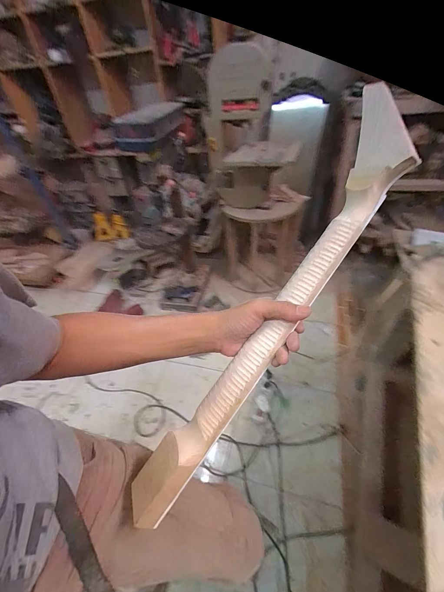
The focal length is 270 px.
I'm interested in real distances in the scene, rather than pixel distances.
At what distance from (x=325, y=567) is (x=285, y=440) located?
0.34 meters

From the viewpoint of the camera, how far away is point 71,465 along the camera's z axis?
0.36 metres

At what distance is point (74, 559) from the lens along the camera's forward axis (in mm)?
350

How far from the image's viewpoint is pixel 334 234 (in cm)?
33.4

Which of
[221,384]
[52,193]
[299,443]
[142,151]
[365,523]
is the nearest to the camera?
[221,384]

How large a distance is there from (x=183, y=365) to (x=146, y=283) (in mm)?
650

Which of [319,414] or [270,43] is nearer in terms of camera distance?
[319,414]

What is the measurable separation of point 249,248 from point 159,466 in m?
1.36

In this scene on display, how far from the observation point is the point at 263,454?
38.72 inches

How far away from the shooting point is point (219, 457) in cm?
99.4

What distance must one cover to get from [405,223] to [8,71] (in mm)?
2643

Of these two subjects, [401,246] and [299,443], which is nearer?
[299,443]

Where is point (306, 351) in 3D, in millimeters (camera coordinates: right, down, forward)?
(411, 273, 1304)

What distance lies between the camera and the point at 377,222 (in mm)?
1454

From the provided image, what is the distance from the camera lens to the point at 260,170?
3.756 ft

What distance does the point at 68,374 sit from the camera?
35.0cm

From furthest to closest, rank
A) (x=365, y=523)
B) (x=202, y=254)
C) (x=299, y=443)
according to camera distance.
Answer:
1. (x=202, y=254)
2. (x=299, y=443)
3. (x=365, y=523)

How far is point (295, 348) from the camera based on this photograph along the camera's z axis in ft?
1.04

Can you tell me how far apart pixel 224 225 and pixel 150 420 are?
106.5 centimetres

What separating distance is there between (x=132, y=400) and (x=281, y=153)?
4.129ft

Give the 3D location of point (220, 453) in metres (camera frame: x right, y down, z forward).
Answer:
(-0.004, 0.592, 1.004)

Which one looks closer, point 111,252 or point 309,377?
point 309,377

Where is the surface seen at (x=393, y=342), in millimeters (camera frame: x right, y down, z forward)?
(574, 156, 890)
